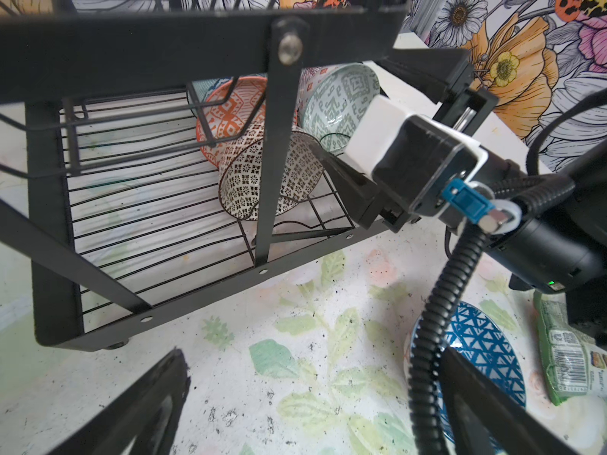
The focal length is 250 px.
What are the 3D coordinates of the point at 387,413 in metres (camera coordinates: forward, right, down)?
(0.257, 0.084, 0.173)

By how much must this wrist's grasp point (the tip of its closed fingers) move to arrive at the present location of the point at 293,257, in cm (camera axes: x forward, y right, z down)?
(14.8, -1.3, -2.2)

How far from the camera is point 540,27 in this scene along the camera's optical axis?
47.1 cm

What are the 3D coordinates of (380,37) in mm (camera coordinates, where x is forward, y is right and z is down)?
(89, 28, -64)

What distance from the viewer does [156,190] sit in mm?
309

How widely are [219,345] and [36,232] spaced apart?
19.5cm

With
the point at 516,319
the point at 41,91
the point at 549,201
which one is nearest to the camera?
the point at 41,91

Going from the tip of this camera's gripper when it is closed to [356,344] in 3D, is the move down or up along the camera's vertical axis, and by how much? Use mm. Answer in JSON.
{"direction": "down", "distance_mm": 71}

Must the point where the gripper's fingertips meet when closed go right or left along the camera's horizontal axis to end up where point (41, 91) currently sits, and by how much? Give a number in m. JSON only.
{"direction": "left", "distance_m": 0.063}

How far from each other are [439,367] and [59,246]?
0.496ft

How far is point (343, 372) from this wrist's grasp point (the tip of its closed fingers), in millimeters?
197

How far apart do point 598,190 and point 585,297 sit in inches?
3.21

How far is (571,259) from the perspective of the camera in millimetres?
147

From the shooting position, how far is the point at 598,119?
0.452m

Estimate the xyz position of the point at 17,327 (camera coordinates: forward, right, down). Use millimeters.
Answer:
(236, -250, 82)

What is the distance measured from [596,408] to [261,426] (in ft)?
1.293

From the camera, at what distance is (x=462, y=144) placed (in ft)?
0.356

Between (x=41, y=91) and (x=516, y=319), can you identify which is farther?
(x=516, y=319)

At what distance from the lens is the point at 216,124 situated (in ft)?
1.013

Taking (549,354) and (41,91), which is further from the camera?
(549,354)

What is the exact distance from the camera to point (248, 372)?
25.2 centimetres

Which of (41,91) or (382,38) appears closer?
(41,91)

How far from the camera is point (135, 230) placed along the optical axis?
287 millimetres

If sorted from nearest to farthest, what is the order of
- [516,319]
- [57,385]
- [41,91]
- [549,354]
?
[41,91], [57,385], [549,354], [516,319]

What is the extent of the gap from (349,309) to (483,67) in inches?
25.42

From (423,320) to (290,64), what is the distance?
9.6cm

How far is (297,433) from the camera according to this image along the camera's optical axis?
0.239 meters
